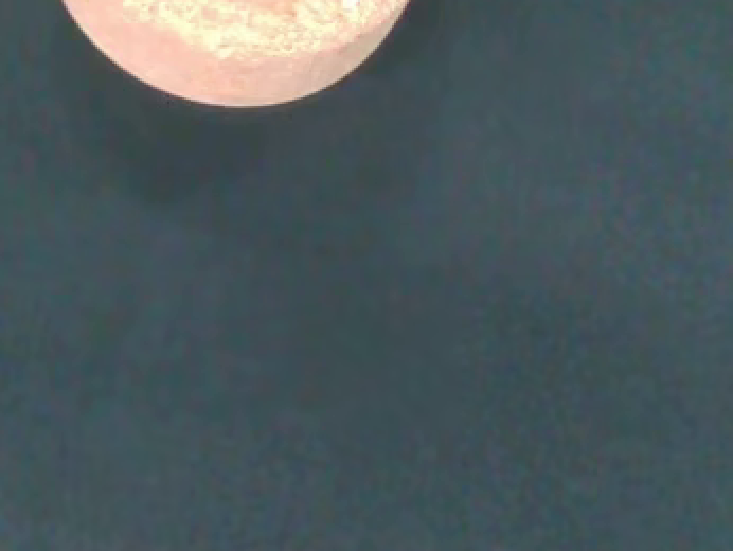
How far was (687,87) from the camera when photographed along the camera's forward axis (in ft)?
0.938

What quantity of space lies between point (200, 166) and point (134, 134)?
1.4 centimetres

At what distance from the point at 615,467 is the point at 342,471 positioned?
0.057 metres

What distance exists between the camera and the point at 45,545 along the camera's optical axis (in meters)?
0.240

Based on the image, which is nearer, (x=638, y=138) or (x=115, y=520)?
(x=115, y=520)

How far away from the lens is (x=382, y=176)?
267 millimetres

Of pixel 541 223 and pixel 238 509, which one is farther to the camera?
pixel 541 223

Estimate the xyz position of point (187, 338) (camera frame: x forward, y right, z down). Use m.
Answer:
(0.253, -0.035, 0.012)

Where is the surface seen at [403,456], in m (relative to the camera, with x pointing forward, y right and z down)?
(0.258, 0.007, 0.036)

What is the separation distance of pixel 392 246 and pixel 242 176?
1.34 inches

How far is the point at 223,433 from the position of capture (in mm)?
251

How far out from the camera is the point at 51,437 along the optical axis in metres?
0.244

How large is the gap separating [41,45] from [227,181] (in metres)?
0.046

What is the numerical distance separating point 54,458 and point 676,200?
0.140m

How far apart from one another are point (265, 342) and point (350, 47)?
0.197 feet

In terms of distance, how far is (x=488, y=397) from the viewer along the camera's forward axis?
0.865 ft

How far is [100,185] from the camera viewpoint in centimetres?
25.5

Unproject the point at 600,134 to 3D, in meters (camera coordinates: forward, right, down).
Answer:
(0.280, 0.050, -0.030)

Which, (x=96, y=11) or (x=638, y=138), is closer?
(x=96, y=11)

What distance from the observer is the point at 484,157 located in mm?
273

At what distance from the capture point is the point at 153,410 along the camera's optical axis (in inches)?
9.79
